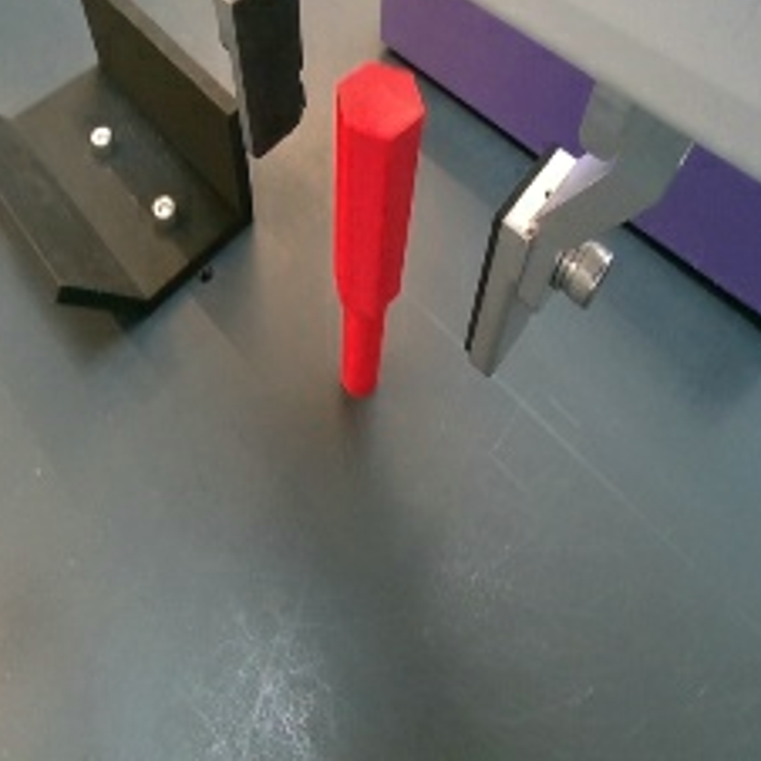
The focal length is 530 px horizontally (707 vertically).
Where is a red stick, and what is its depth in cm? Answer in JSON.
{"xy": [378, 109], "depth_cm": 12.6}
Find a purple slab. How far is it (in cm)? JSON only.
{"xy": [729, 227], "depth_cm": 21.3}
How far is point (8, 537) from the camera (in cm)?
17.9
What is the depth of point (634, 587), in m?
0.177
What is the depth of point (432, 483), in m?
0.192
